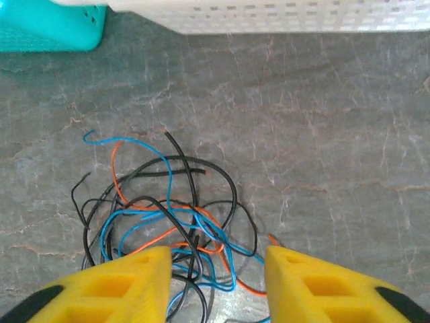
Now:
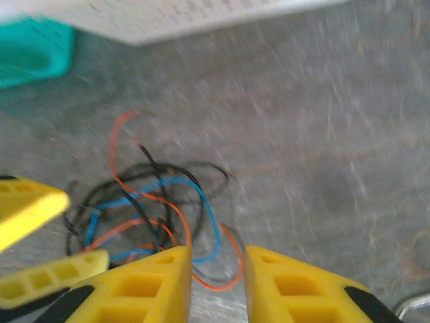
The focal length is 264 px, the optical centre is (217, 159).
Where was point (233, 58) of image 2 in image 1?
[291, 69]
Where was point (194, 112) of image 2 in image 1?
[242, 118]
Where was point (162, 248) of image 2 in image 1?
[195, 252]
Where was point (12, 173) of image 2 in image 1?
[24, 149]
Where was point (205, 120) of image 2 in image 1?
[253, 129]
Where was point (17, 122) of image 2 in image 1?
[33, 94]
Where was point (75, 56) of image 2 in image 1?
[108, 32]
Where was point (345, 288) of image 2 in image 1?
on the gripper
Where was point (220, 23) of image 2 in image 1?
[284, 30]
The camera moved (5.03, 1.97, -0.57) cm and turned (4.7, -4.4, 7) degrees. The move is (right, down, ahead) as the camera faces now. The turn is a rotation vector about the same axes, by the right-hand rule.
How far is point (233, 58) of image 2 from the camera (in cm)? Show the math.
Same point in image 1: (291, 69)
Lens distortion: small
Corrected for the turn = (291, 69) rotated by (-4.7, 4.4, -7) degrees = (301, 81)
Disparity in x = 301 - 233 = 68 px
Pixels from centre = 301 - 217 = 84 px
Depth = (focal length * move right - pixels from centre * move ahead) / disparity = (264 * 5.03 - 84 * (-0.57)) / 68 = (1327.92 - (-47.88)) / 68 = 1375.8 / 68 = 20.2 cm
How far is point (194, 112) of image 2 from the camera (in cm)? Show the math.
Same point in image 1: (242, 118)
Lens distortion: small
Corrected for the turn = (242, 118) rotated by (-4.7, 4.4, -7) degrees = (258, 136)
Disparity in x = 258 - 194 = 64 px
Pixels from centre = 258 - 217 = 41 px
Depth = (focal length * move right - pixels from centre * move ahead) / disparity = (264 * 5.03 - 41 * (-0.57)) / 64 = (1327.92 - (-23.37)) / 64 = 1351.29 / 64 = 21.1 cm
